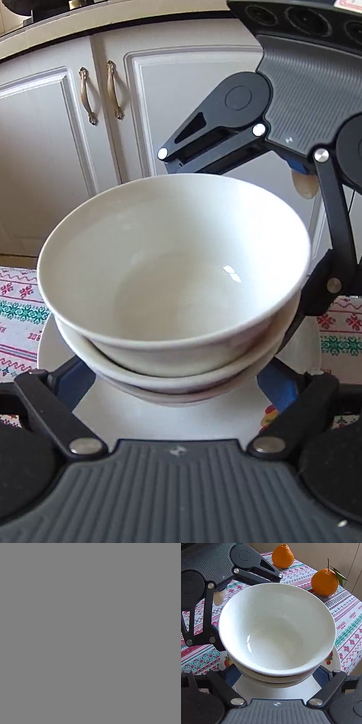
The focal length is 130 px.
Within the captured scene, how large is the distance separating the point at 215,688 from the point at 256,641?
78 millimetres

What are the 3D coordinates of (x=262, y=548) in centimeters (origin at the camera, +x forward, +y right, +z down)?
(151.4, -12.9, -114.2)

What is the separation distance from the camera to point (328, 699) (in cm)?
5.7

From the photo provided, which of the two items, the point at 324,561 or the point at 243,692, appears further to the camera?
the point at 324,561

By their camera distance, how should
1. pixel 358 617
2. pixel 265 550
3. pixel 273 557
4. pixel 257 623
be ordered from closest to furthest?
pixel 257 623
pixel 358 617
pixel 273 557
pixel 265 550

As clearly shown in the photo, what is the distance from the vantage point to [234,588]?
362mm

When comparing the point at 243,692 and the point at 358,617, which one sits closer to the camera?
the point at 243,692

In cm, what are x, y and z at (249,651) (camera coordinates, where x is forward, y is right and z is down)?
(13.6, -2.3, 1.9)

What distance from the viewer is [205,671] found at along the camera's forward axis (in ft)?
0.692

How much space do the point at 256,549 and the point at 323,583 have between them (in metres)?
1.740

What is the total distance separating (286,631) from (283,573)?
13.71 inches

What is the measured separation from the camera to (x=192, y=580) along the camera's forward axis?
12.8 cm

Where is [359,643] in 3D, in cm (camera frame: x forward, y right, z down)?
(26.3, 20.7, 2.3)

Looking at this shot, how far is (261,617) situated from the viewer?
150mm

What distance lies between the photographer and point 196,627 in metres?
0.269

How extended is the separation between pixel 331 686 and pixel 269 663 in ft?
0.231

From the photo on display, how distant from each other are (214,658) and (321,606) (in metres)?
0.200

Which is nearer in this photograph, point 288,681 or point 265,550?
point 288,681

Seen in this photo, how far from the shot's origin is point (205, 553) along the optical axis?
0.130 metres

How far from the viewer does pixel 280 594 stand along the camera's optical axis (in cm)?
14.7

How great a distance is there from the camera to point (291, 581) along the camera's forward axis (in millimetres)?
393

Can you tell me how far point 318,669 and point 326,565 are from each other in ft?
3.658

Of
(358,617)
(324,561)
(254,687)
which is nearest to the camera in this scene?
(254,687)
